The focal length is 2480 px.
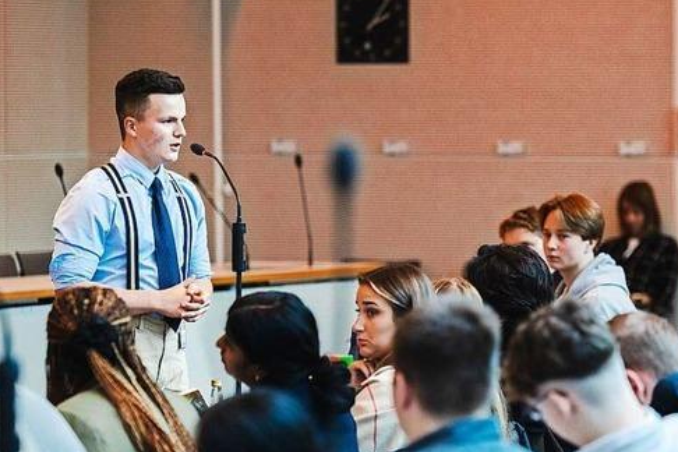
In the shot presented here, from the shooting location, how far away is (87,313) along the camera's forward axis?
4.73 metres

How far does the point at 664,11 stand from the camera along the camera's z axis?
14.0 meters

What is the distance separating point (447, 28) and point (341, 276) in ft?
7.58

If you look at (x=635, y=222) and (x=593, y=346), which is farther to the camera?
(x=635, y=222)

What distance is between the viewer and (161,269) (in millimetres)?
6989

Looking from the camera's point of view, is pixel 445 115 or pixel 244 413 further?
pixel 445 115

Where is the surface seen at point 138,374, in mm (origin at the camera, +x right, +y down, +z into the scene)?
(-387, 287, 4785)

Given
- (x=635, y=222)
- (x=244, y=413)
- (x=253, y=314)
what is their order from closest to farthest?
(x=244, y=413) < (x=253, y=314) < (x=635, y=222)

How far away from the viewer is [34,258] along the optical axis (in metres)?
12.0

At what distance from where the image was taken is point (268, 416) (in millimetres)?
3381

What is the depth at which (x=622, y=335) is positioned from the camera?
4.56m

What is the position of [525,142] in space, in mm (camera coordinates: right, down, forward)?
(1073, -478, 14288)

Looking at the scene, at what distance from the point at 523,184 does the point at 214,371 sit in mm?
3524

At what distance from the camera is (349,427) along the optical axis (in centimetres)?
512

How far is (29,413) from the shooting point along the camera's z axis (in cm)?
406

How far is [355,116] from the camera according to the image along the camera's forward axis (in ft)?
47.6

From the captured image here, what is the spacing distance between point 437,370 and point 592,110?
10.6 m

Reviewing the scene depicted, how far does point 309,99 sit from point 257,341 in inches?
381

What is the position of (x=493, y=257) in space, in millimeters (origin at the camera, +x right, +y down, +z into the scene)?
(401, 82, 6446)

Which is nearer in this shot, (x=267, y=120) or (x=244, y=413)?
(x=244, y=413)

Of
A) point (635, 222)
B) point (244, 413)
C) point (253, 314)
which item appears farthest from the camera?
point (635, 222)

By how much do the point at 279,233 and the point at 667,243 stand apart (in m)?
2.43

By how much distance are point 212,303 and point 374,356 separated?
5344 millimetres
